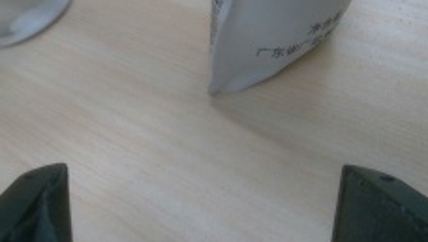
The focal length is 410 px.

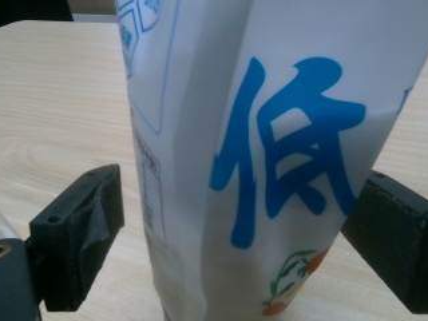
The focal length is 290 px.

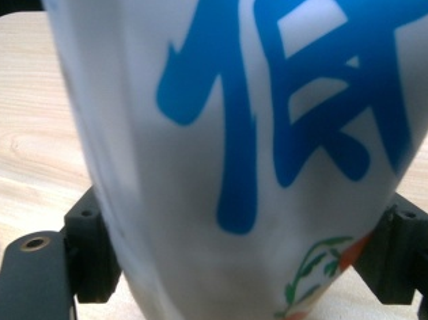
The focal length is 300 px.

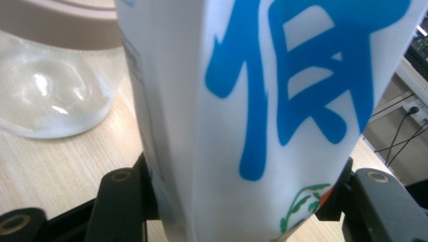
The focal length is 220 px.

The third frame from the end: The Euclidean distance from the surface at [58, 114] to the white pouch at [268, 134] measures 29.4 centimetres.
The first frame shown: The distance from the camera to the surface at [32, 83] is 19.7 centimetres.
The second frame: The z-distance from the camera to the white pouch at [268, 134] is 5.4 centimetres.
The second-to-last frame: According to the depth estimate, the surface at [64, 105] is 26.2 centimetres from the camera.
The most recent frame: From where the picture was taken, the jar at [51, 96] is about 13.3 centimetres away.
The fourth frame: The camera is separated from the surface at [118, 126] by 16.2 centimetres.
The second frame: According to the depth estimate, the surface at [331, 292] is 14.6 centimetres from the camera.
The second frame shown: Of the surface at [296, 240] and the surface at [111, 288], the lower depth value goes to the surface at [296, 240].
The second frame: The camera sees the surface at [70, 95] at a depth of 31.8 centimetres.
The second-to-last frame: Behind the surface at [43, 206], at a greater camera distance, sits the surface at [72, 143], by 4.5 centimetres.
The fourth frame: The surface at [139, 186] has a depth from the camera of 6.8 centimetres.
